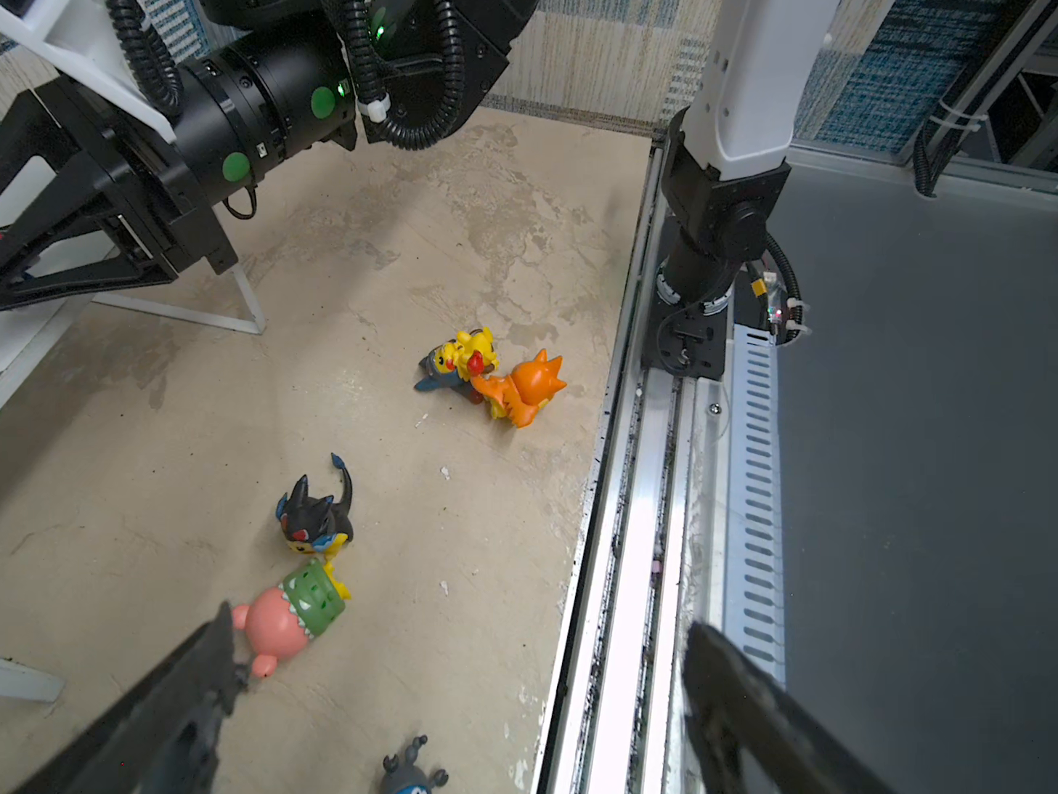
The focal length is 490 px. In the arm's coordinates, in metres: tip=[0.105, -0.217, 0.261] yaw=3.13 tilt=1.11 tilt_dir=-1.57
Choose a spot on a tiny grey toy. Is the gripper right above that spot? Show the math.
Tiny grey toy: at (405, 792)
Where the gripper would land: (469, 728)
Error right in the image ~ -0.034 m
Error up in the image ~ -0.027 m
Image right, in the arm's axes = (cos(yaw), sin(yaw)) = (cos(3.13), sin(3.13)) = (-1.000, 0.012)
Image up, in the arm's axes = (-sin(yaw), cos(yaw)) = (-0.012, -1.000)
Move = error right * image right + error up * image up = -0.034 * (-1.000, 0.012) + (-0.027) * (-0.012, -1.000) = (0.034, 0.027) m
Goal = tip + move = (0.105, -0.217) + (0.034, 0.027) = (0.139, -0.190) m
Distance to move = sqrt(0.034**2 + 0.027**2) = 0.043 m
Lined up (within 0.02 m)? 0.043 >= 0.02, so no
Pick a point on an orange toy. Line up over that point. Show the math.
Orange toy: at (521, 392)
Where the gripper would land: (469, 728)
Error right in the image ~ 0.045 m
Error up in the image ~ 0.207 m
Image right, in the arm's axes = (cos(yaw), sin(yaw)) = (cos(3.13), sin(3.13)) = (-1.000, 0.012)
Image up, in the arm's axes = (-sin(yaw), cos(yaw)) = (-0.012, -1.000)
Move = error right * image right + error up * image up = 0.045 * (-1.000, 0.012) + 0.207 * (-0.012, -1.000) = (-0.047, -0.206) m
Goal = tip + move = (0.105, -0.217) + (-0.047, -0.206) = (0.058, -0.423) m
Distance to move = sqrt((-0.047)**2 + (-0.206)**2) = 0.211 m
Lined up before moving (within 0.02 m)? 0.211 >= 0.02, so no
